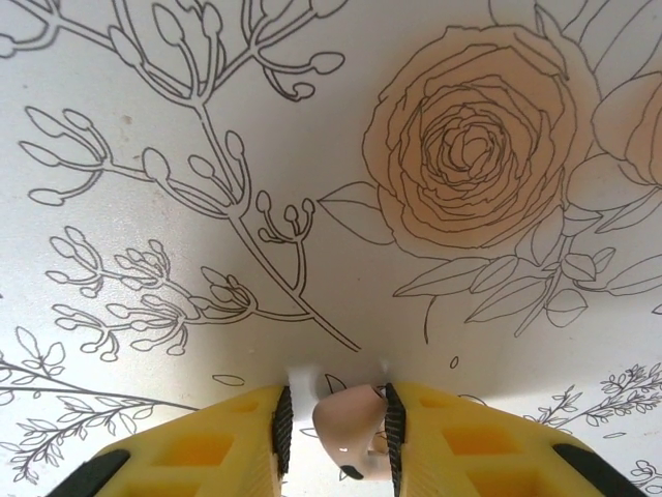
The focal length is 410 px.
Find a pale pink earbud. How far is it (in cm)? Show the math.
Position in the image: (348, 418)
Edges: (317, 436), (376, 432)
Span in the image = sqrt((376 - 317)**2 + (436 - 432)**2) = 59 px
Real span ~ 1.3 cm
Depth = focal length * real span / span in the image = 410 * 1.3 / 59 = 9.0 cm
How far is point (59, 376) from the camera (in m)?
0.085
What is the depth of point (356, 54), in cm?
6.2
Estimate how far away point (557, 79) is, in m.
0.065
